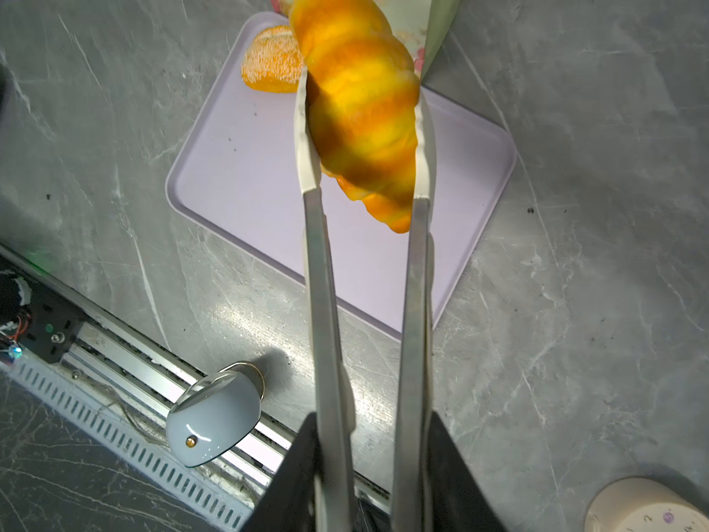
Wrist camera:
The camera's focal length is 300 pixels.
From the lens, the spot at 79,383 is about 41.1 centimeters away.
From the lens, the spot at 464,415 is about 35.7 centimeters away.
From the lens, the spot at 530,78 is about 35.3 centimeters away.
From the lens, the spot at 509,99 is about 35.6 centimeters away.
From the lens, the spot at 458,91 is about 36.4 centimeters away.
